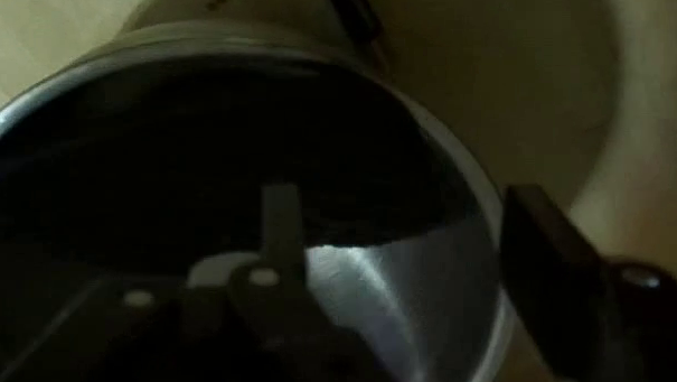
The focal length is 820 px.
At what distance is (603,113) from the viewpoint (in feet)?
1.328

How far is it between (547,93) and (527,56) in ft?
0.073

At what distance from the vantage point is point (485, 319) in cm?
32.2

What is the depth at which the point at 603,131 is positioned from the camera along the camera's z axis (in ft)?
1.345

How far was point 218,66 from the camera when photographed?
0.893 ft

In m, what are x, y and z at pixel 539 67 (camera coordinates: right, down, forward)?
(0.092, -0.057, 0.388)

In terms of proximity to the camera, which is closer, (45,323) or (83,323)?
(83,323)

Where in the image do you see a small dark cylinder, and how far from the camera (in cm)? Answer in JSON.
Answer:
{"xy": [353, 5], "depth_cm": 35.3}

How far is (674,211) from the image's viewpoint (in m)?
0.439

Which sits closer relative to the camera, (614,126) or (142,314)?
(142,314)

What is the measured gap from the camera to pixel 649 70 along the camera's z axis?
0.396m

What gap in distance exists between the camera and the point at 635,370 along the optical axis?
0.350 feet

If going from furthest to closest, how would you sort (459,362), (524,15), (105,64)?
(524,15) → (459,362) → (105,64)

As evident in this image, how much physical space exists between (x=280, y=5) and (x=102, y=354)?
27.5 cm

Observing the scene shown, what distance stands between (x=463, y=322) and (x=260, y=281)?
0.728ft

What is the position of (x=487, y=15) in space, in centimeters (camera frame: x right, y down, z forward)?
(6.6, -7.9, 37.1)

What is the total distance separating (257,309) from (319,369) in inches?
0.86

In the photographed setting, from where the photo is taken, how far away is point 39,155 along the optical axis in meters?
0.277
